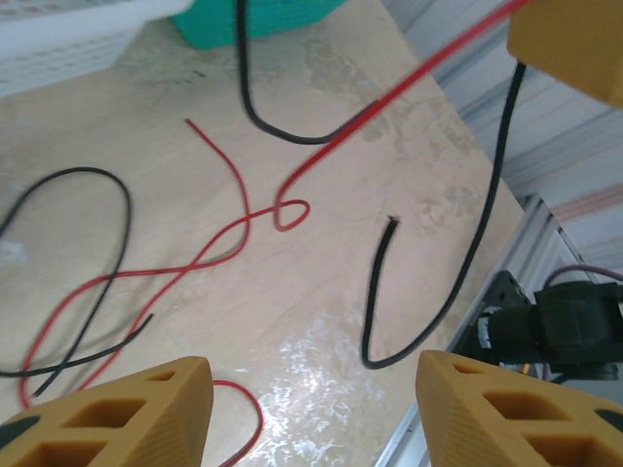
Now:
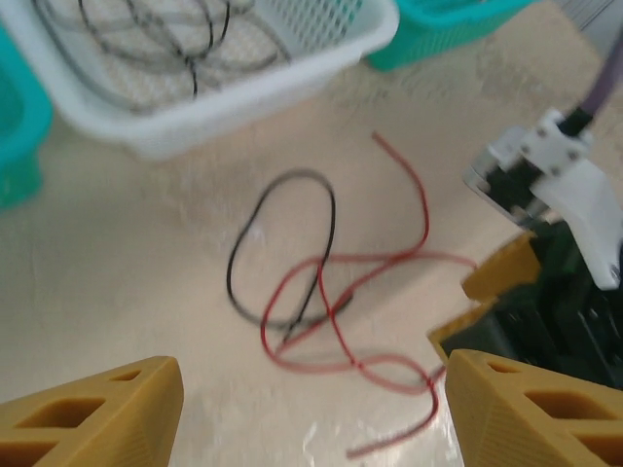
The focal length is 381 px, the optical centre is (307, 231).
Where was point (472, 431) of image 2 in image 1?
on the gripper
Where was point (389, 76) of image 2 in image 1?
[208, 54]
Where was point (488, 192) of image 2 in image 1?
moved
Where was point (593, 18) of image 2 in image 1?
[413, 23]
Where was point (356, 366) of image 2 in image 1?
hidden
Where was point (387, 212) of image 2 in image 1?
[200, 214]
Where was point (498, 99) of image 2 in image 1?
[327, 91]
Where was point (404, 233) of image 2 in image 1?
[220, 238]
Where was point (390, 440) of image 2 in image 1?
out of view
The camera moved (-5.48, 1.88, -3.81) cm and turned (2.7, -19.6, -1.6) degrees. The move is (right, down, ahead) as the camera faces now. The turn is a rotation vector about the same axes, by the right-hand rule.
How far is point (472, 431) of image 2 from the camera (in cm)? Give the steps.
Same point in image 1: it moves with the camera, so can't triangulate
Depth by eye ≈ 8.1 cm
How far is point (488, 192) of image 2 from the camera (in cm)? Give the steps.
Same point in image 1: it moved, so can't triangulate
Depth by eye ≈ 17.8 cm
